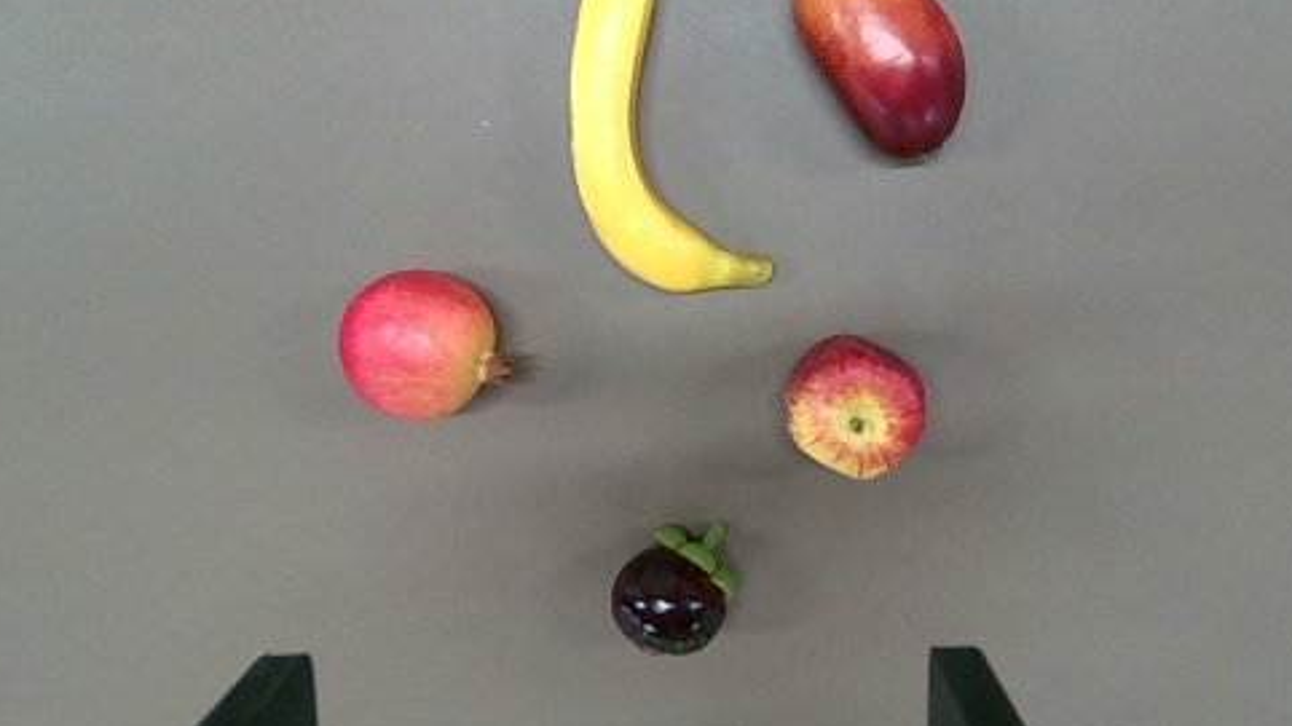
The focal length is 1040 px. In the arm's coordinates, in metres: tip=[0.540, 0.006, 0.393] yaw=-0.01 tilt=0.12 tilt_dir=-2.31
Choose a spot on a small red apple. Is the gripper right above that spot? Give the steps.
Small red apple: pixel (856, 397)
Spot straight below the gripper: (731, 272)
Error right in the picture ~ 0.063 m
Error up in the picture ~ -0.056 m
Picture right, in the arm's axes = (cos(yaw), sin(yaw)) = (cos(-0.01), sin(-0.01)) = (1.000, -0.010)
Picture up, in the arm's axes = (-sin(yaw), cos(yaw)) = (0.010, 1.000)
Move = error right * picture right + error up * picture up = 0.063 * (1.000, -0.010) + (-0.056) * (0.010, 1.000) = (0.062, -0.057) m
Goal = tip + move = (0.540, 0.006) + (0.062, -0.057) = (0.602, -0.051) m
Distance to move = sqrt(0.062**2 + (-0.057)**2) = 0.084 m
Lined up (within 0.02 m)? 0.084 >= 0.02, so no
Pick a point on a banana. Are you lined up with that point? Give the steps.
Banana: pixel (647, 237)
Spot straight below the gripper: (731, 272)
Error right in the picture ~ -0.041 m
Error up in the picture ~ 0.021 m
Picture right, in the arm's axes = (cos(yaw), sin(yaw)) = (cos(-0.01), sin(-0.01)) = (1.000, -0.010)
Picture up, in the arm's axes = (-sin(yaw), cos(yaw)) = (0.010, 1.000)
Move = error right * picture right + error up * picture up = -0.041 * (1.000, -0.010) + 0.021 * (0.010, 1.000) = (-0.041, 0.021) m
Goal = tip + move = (0.540, 0.006) + (-0.041, 0.021) = (0.499, 0.027) m
Distance to move = sqrt((-0.041)**2 + 0.021**2) = 0.046 m
Lined up (within 0.02 m)? 0.046 >= 0.02, so no
